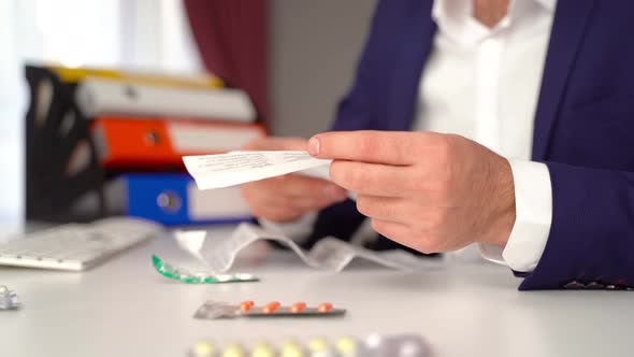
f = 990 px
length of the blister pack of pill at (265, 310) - 0.089 m
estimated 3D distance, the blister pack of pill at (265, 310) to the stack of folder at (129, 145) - 0.692 m
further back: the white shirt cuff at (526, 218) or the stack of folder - The stack of folder
